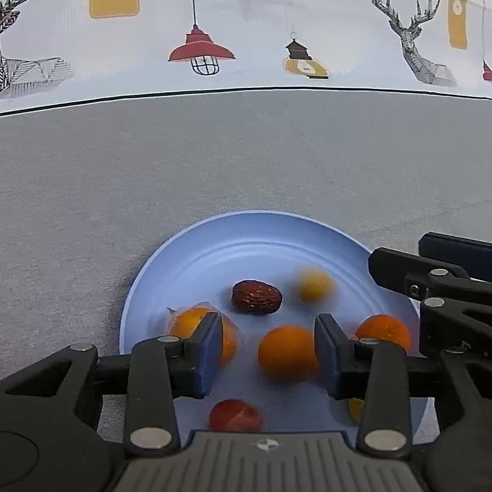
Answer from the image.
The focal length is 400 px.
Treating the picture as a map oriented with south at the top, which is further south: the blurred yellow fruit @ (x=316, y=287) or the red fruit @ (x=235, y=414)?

the blurred yellow fruit

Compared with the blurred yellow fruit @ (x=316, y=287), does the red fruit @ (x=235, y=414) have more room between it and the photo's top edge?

yes

